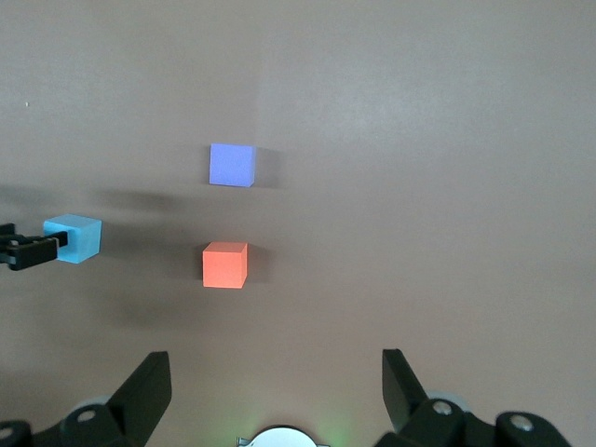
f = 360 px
Scanning the image like a line of Arabic text, which would you come to first, the orange block at (224, 258) or the blue block at (84, 230)? Return JSON. -> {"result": "the orange block"}
Answer false or true: the blue block at (84, 230) is to the right of the orange block at (224, 258). Return JSON. -> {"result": "false"}
